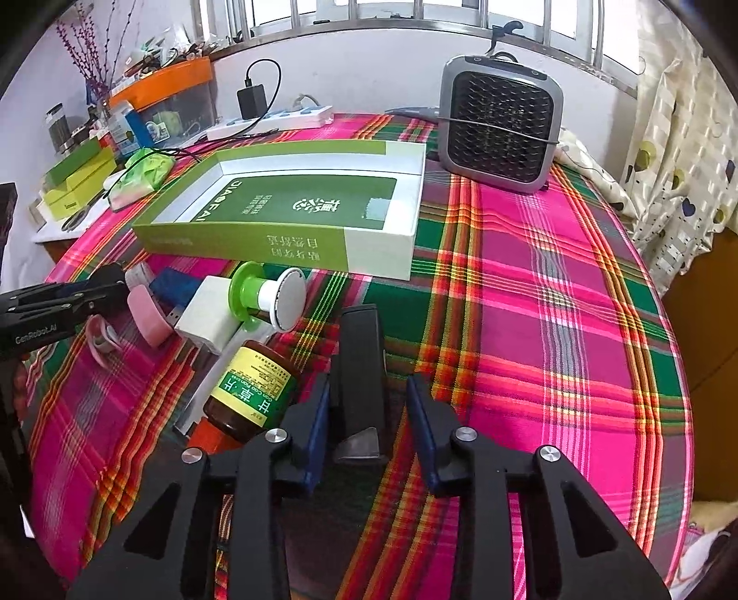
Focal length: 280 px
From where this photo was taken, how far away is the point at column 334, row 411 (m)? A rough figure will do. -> 0.10 m.
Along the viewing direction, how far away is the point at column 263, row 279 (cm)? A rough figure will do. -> Its depth is about 14 cm.
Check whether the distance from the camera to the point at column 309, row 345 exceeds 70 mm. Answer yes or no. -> yes
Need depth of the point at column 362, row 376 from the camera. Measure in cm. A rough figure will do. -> 11 cm.
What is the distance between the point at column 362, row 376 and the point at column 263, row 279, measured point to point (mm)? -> roughly 75 mm
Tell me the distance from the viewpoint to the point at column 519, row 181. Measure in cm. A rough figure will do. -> The camera is 22 cm from the point at column 519, row 181.
